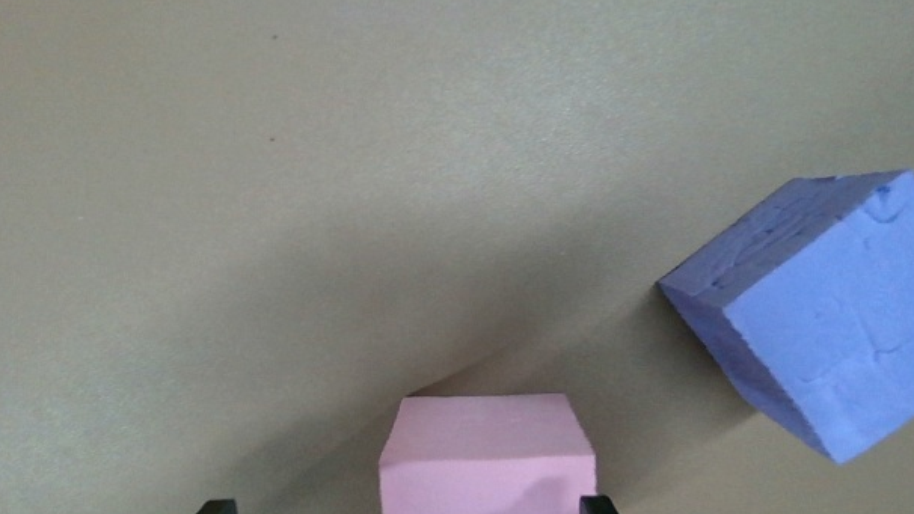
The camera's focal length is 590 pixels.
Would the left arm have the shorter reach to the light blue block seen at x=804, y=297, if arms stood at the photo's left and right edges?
no
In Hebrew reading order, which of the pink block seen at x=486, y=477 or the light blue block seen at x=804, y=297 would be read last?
the pink block
